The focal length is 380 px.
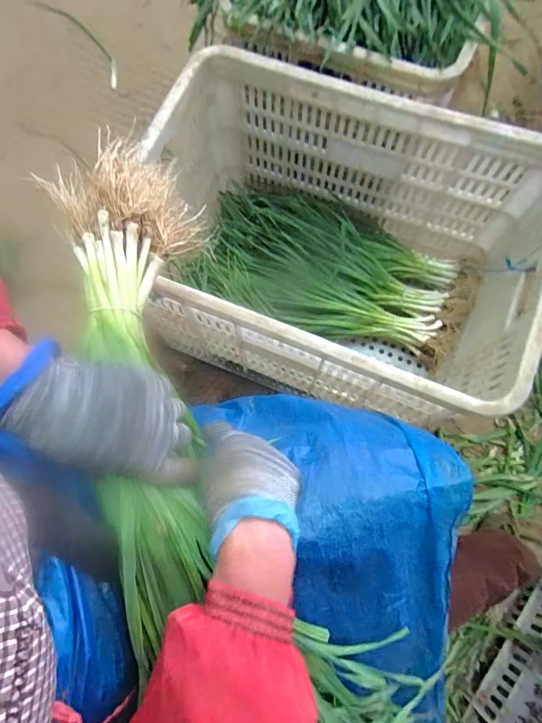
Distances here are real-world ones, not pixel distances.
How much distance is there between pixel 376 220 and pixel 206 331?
0.47 meters

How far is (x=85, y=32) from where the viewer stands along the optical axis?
1157 mm

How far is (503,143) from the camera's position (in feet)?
1.98

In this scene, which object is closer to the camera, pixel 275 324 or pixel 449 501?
pixel 449 501

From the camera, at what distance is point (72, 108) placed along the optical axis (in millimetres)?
1135

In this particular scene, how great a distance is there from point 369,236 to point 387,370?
0.47 metres

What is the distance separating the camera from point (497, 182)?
663 mm

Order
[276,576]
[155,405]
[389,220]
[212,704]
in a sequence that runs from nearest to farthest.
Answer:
[212,704] → [276,576] → [155,405] → [389,220]

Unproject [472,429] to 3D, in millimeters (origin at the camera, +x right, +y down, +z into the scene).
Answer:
(402, 144, 766)

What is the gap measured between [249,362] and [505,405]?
0.41m

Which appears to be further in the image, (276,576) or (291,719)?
(276,576)

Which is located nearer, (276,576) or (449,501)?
(276,576)

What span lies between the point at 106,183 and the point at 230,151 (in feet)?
1.91

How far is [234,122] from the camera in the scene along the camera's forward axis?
30.21 inches

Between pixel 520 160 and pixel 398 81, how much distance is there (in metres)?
0.23

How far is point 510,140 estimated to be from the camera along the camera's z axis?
0.60 m

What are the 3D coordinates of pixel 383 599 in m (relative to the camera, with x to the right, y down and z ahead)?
(0.108, 0.233, 0.350)

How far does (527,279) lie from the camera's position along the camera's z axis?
58.0cm

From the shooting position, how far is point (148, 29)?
1122 mm

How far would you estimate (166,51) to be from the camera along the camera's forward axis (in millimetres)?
1095

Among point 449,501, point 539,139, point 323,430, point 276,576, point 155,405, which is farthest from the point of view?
point 539,139

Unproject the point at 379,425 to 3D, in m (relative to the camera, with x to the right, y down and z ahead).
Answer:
(0.120, 0.075, 0.423)

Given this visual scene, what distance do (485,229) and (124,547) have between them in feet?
2.65
